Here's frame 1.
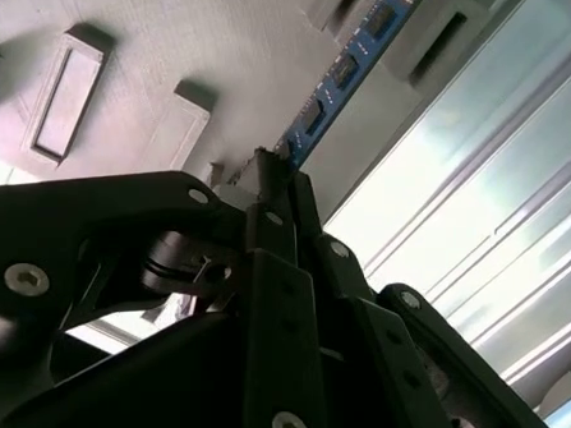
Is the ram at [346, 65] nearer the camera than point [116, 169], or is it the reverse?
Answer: ram at [346, 65]
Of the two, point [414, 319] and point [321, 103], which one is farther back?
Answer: point [321, 103]
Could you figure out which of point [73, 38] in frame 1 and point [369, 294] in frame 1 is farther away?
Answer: point [73, 38] in frame 1
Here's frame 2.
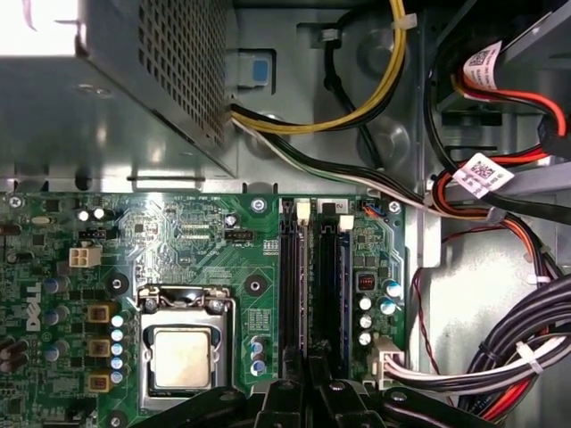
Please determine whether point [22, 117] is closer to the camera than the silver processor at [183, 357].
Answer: yes
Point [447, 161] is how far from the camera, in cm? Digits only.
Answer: 13.0
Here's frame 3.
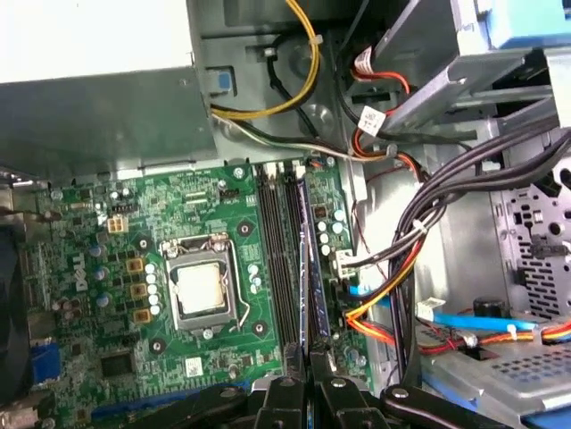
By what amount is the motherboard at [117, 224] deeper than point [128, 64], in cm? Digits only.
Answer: 12.8
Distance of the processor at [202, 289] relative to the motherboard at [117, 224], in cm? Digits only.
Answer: 7.8
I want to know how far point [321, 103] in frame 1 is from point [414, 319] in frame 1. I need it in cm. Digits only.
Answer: 7.8
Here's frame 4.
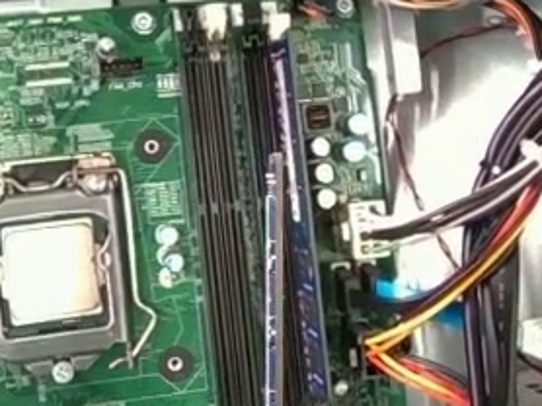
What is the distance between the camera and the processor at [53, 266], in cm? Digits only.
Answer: 25.5
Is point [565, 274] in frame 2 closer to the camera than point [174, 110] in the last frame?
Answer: yes
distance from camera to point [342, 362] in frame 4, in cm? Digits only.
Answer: 27.8
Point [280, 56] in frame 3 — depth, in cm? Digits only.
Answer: 29.2
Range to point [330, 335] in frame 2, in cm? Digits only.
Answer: 17.1
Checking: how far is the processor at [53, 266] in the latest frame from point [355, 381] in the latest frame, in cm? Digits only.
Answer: 11.2
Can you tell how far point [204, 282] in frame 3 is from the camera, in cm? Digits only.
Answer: 25.6
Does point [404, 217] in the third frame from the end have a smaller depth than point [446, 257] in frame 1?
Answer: yes
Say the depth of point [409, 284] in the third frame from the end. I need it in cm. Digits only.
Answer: 19.7
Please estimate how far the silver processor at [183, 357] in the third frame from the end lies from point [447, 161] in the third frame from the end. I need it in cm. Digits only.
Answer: 15.7
